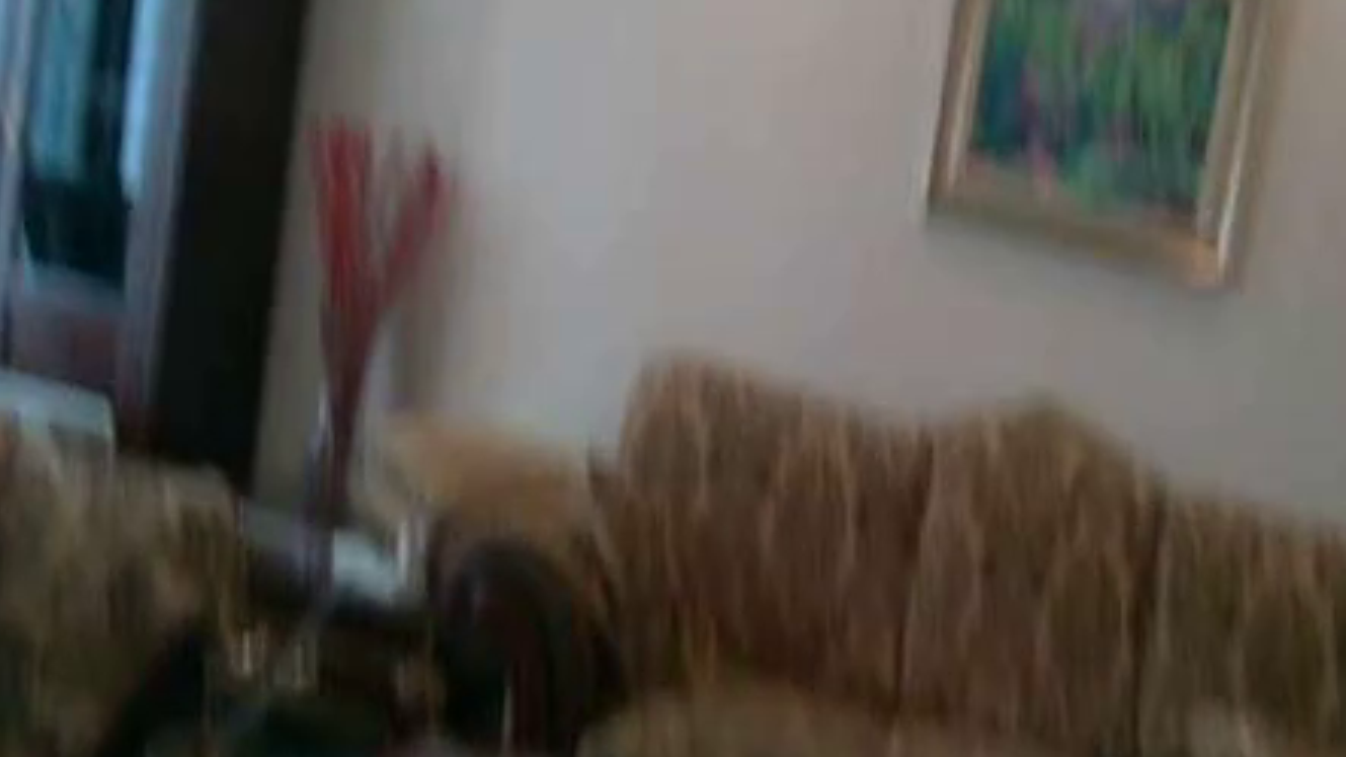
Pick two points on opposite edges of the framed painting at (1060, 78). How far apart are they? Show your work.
Actual span: about 77.2 cm
Edge pixels: (949, 61), (1255, 108)
Span in pixels = sqrt((1255 - 949)^2 + (108 - 61)^2) = 310 px
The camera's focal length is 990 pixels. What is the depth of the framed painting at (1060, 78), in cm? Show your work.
Distance = focal length * actual span / span in pixels = 990 * 77.2 / 310 = 246.5 cm
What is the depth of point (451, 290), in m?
2.703
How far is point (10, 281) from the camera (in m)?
2.442
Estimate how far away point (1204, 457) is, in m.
2.469
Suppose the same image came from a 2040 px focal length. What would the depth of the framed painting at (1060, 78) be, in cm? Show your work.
Distance = focal length * actual span / span in pixels = 2040 * 77.2 / 310 = 508.0 cm
